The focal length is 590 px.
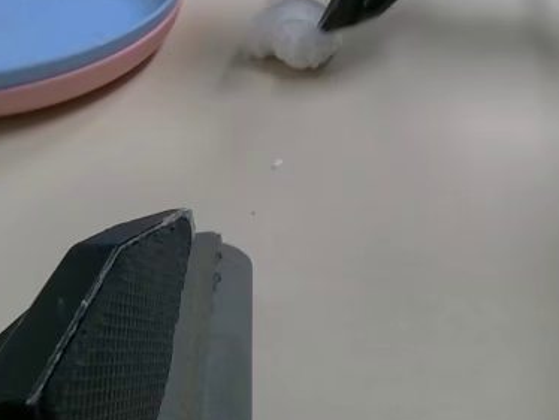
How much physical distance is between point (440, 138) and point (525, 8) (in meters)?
0.159

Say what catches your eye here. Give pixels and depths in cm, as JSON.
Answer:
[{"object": "pink plate", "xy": [29, 96], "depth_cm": 28.8}]

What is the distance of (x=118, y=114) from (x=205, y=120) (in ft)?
0.146

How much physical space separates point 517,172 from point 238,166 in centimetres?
12.7

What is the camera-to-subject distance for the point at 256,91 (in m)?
0.314

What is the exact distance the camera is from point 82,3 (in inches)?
15.00

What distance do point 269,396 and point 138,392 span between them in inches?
4.63

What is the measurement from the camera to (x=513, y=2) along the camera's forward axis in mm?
377

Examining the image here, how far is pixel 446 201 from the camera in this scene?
24.8cm

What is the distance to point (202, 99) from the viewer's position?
0.313 meters

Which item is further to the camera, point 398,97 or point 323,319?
point 398,97

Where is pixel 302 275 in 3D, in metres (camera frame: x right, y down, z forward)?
(0.009, 0.025, 0.224)

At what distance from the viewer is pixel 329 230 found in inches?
9.46

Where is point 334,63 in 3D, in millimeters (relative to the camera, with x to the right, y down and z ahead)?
(31, -82, 329)

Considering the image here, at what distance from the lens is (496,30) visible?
0.350 meters

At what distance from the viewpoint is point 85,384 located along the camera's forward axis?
0.067 meters

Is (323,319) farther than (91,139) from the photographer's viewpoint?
No

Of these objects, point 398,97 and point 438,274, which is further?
point 398,97
